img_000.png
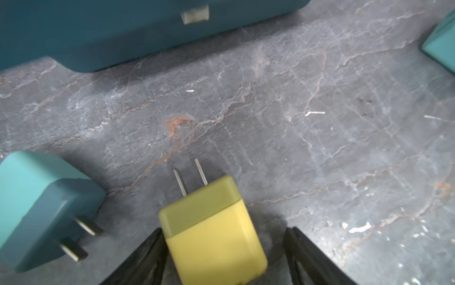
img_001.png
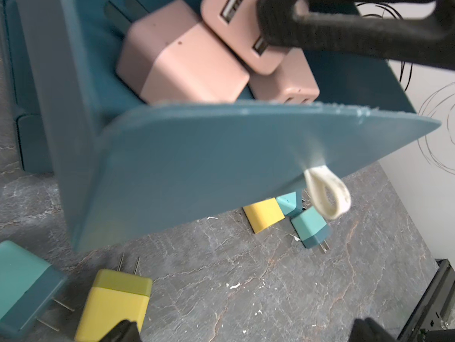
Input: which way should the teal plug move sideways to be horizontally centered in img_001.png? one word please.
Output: left
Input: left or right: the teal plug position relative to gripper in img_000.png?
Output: left
